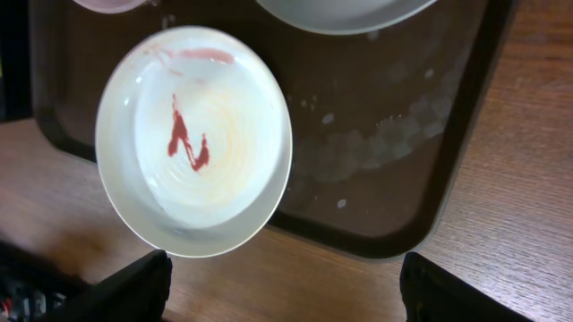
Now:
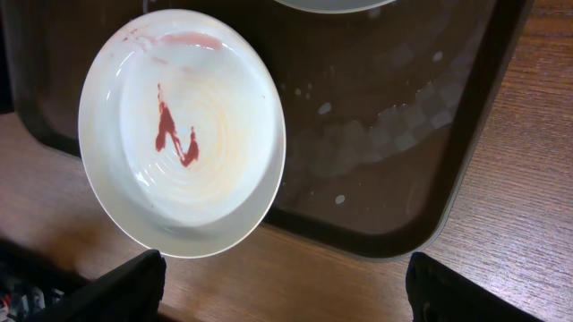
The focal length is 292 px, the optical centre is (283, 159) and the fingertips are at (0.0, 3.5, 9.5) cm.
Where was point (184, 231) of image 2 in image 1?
[192, 232]
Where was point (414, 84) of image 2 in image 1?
[409, 98]
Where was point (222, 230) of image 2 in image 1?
[228, 231]
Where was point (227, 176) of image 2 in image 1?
[235, 181]
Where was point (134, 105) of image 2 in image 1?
[149, 113]
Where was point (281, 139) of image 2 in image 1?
[288, 146]
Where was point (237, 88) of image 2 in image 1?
[247, 99]
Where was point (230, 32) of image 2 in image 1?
[242, 48]
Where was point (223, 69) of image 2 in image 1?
[234, 81]
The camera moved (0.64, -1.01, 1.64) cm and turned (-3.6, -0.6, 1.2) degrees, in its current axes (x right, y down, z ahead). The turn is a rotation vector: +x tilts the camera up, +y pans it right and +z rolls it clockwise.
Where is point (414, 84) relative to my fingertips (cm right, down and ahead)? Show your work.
Match in image 1: (409, 98)
Lens distortion: small
With the camera's turn undone = (409, 98) rotated by (3.6, 0.6, -1.2) degrees = (413, 76)
Disparity in y = 76 − 84 = -8 px, too small to triangulate
Estimated depth ≈ 18.5 cm
Right of the camera = (x − centre x) × depth / focal length = (414 − 283) × 18.5 / 292 = 8.3 cm
Down from the camera = (y − centre y) × depth / focal length = (84 − 159) × 18.5 / 292 = -4.8 cm
Offset = (right, down, depth) − fingertips = (8.3, -4.8, 18.5) − (0.0, 3.5, 9.5) = (8.3, -8.3, 9.0) cm
Would closing now pinch that exact spot? no
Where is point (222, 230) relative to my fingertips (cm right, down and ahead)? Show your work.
Match in image 1: (228, 231)
Lens distortion: small
With the camera's turn undone = (228, 231) rotated by (3.6, 0.6, -1.2) degrees = (233, 213)
Disparity in y = 213 − 230 = -17 px
Pixels from centre = 213 − 159 = 54 px
Depth = (focal length × move down − pixels from centre × move ahead) / disparity = (292 × (-1.01) − 54 × 1.64) / (-17) = (-294.92 − 88.56) / (-17) = -383.48 / (-17) = 22.6 cm
Right of the camera = (x − centre x) × depth / focal length = (222 − 283) × 22.6 / 292 = -4.7 cm
Down from the camera = (y − centre y) × depth / focal length = (230 − 159) × 22.6 / 292 = 5.5 cm
Offset = (right, down, depth) − fingertips = (-4.7, 5.5, 22.6) − (0.0, 3.5, 9.5) = (-4.7, 2.0, 13.1) cm
Would closing now pinch that exact spot? no
